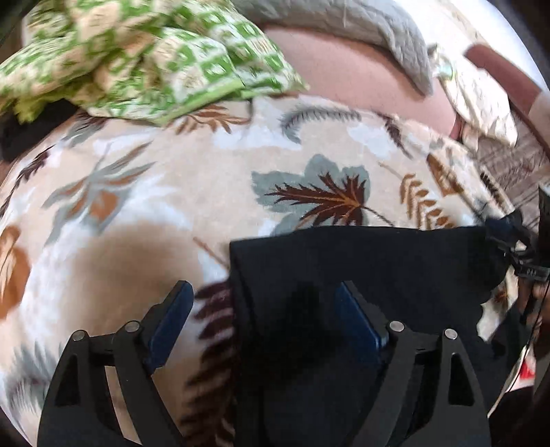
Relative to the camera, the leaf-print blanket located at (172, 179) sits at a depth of 17 centimetres.
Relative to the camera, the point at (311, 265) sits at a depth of 15 centimetres.
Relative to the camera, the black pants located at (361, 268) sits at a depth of 15 centimetres.
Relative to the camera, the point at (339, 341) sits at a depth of 12 centimetres.
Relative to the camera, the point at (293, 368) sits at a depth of 11 centimetres.
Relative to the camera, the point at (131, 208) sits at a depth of 13 centimetres.
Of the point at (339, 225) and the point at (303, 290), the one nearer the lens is the point at (303, 290).
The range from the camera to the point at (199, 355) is 11 centimetres.
